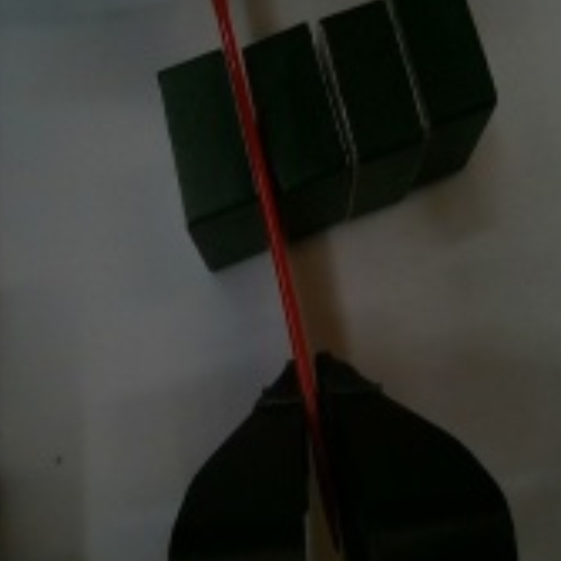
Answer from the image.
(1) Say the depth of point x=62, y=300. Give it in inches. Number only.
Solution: 6.4
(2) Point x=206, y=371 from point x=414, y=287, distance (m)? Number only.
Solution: 0.065
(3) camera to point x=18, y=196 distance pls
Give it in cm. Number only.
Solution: 16.9
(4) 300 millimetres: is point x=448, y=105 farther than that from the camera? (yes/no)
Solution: No
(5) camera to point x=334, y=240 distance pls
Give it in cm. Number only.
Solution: 15.9
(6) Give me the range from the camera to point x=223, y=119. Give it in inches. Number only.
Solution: 5.2
